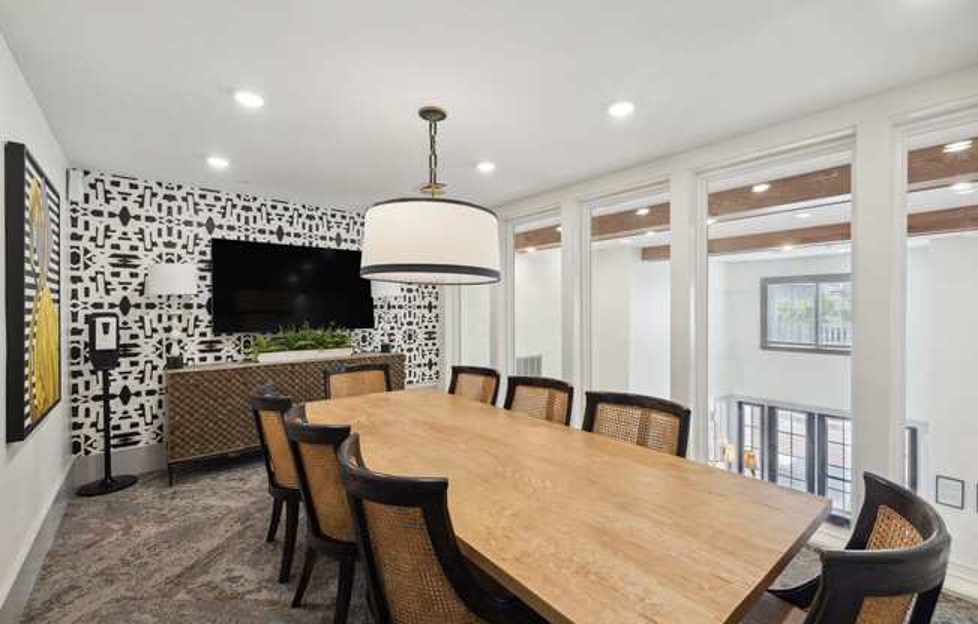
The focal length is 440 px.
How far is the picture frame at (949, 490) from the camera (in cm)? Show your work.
Endpoints: (949, 476), (949, 507)
True size ≈ 16.1 cm
Size in the image = 507 - 476 = 31 px
Distance from the camera = focal length · true size / size in the image = 440 · 16.1 / 31 = 228.5 cm
